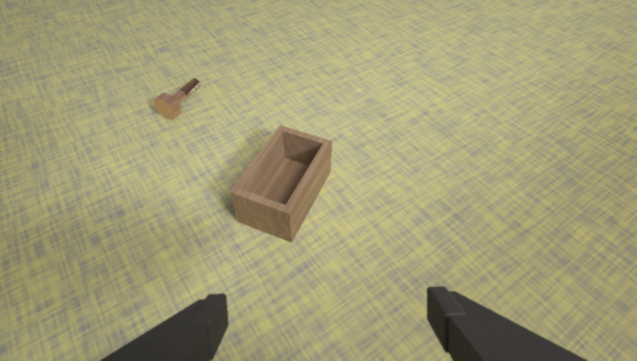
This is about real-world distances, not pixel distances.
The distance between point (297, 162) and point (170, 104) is 0.15m.
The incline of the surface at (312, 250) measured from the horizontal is 0 degrees.
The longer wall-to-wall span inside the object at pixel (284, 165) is 0.08m.
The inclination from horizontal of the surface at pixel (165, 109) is 90 degrees.
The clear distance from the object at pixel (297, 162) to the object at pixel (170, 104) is 0.13m.
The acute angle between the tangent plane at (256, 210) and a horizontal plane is 90 degrees.
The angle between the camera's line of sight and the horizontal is 50 degrees.
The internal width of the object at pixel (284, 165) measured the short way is 0.04m.
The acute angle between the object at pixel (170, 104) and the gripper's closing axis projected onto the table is 62 degrees.
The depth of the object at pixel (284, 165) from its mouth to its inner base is 0.04m.
